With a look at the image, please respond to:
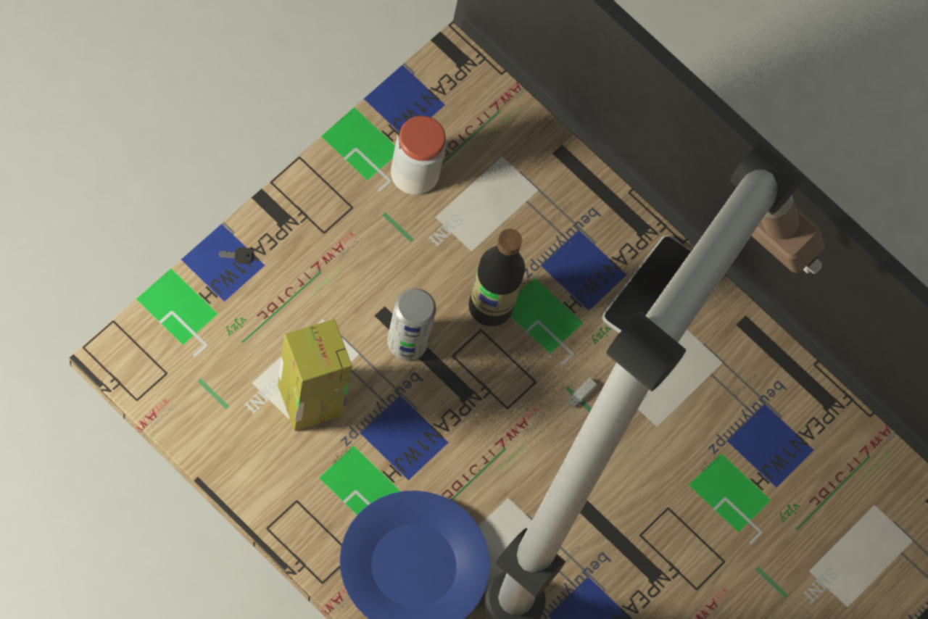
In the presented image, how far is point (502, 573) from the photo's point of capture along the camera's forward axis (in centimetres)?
410.7

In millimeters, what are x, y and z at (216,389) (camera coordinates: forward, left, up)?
(4193, 322, -104)

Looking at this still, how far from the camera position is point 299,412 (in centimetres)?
411.5

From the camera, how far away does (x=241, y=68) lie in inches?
206.11

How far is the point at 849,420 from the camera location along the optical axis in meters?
4.266

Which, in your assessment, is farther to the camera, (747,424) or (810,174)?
(810,174)

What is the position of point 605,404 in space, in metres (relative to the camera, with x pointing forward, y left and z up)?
(3.535, -0.155, -0.105)

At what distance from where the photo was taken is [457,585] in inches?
162.33

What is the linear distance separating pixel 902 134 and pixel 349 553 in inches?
62.88

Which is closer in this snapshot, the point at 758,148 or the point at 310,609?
the point at 758,148

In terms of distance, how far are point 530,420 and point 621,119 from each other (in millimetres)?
420

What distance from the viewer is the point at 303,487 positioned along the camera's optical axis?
4.157 meters

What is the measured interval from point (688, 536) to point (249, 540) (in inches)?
22.40

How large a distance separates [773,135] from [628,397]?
1.861 meters

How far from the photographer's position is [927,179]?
5286 mm

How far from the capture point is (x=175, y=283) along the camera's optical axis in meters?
4.241

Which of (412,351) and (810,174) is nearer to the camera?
(412,351)
